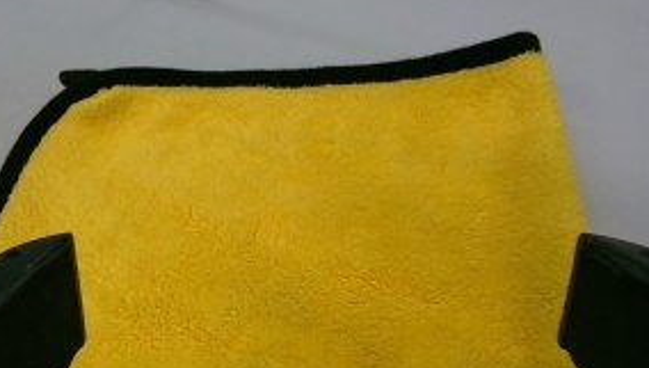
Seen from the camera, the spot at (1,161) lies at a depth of 8.6in.
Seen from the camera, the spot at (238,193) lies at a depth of 7.4in.
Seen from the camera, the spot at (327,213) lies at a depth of 7.0in.
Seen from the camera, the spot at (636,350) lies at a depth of 3.0in.
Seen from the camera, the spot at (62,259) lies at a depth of 3.1in.
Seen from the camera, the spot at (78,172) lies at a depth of 8.0in.
